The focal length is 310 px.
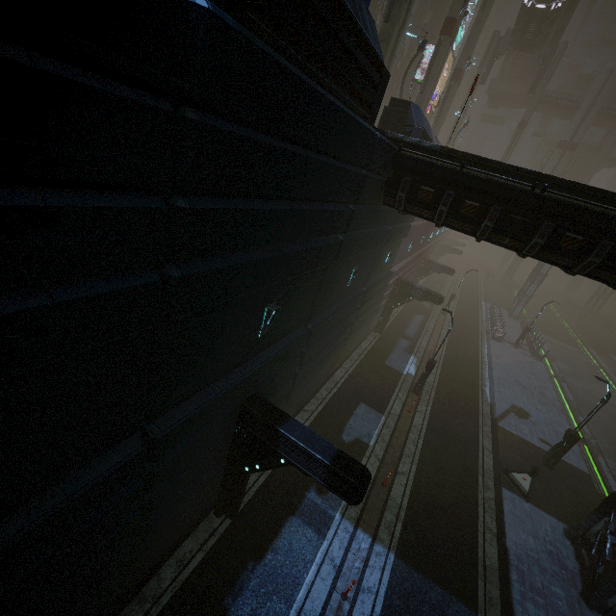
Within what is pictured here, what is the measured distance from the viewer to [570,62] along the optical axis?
48.6 meters

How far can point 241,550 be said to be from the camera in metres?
9.38

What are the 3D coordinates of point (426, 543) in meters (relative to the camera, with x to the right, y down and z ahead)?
(4.32, 8.56, 11.20)

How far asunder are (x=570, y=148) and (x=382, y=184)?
157 feet

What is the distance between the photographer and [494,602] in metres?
10.1

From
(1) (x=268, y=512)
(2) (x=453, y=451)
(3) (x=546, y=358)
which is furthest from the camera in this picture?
(3) (x=546, y=358)

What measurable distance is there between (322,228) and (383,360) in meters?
16.1

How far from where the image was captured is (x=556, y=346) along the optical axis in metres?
39.0

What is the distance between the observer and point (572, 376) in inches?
1254

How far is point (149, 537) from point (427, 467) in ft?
39.3

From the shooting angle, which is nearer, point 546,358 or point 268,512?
point 268,512

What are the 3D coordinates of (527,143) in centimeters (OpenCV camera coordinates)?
(3814, -2846, 5341)

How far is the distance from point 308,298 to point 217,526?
7.77m

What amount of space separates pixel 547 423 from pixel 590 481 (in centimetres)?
435

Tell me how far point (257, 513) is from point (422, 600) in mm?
5744

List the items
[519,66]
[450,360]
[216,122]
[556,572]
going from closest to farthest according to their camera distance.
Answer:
[216,122] → [556,572] → [450,360] → [519,66]

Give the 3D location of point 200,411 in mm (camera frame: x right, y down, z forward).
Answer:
(-2204, 2125, 6324)

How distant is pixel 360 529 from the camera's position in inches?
430

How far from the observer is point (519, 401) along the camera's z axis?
22.0m

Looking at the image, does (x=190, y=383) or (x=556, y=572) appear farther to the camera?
(x=556, y=572)

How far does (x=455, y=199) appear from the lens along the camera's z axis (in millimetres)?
9148

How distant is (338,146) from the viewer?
6.31 m

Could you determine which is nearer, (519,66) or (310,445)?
(310,445)
